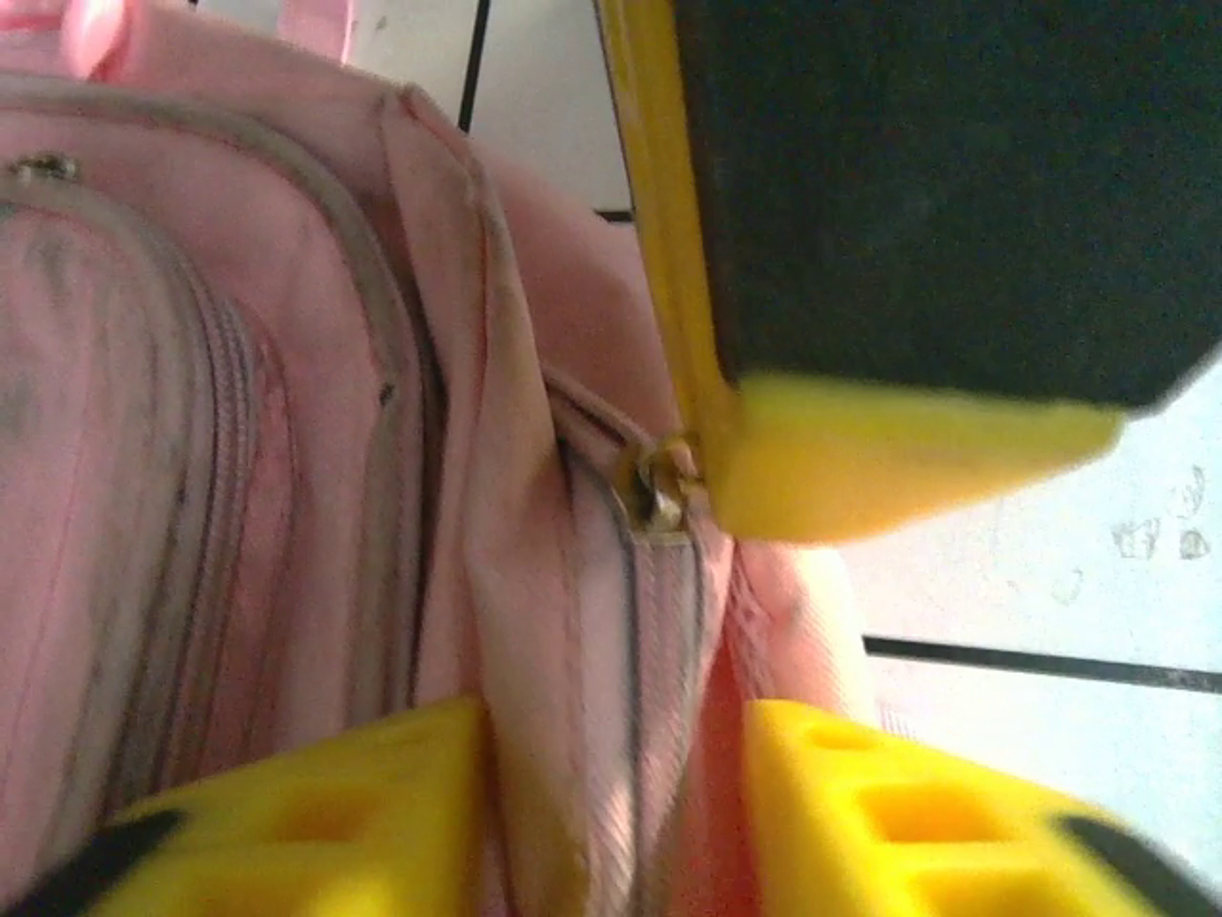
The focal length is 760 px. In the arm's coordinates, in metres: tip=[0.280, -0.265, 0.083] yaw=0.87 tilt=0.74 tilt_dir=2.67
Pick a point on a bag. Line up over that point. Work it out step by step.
Bag: pixel (333, 377)
Where the gripper would land: (618, 737)
Offset right in the image ≈ -0.047 m
Offset up in the image ≈ 0.052 m
Image right, in the arm's axes = (cos(yaw), sin(yaw)) = (cos(0.87), sin(0.87)) = (0.645, 0.764)
Image up, in the arm's axes = (-sin(yaw), cos(yaw)) = (-0.764, 0.645)
Move = offset right × image right + offset up × image up = -0.047 × (0.645, 0.764) + 0.052 × (-0.764, 0.645) = (-0.070, -0.002) m
New position = tip + move = (0.280, -0.265) + (-0.070, -0.002) = (0.210, -0.267) m
Distance to move = √((-0.070)² + (-0.002)²) = 0.070 m
Lined up to begin with (within 0.02 m)? 0.070 ≥ 0.02, so no
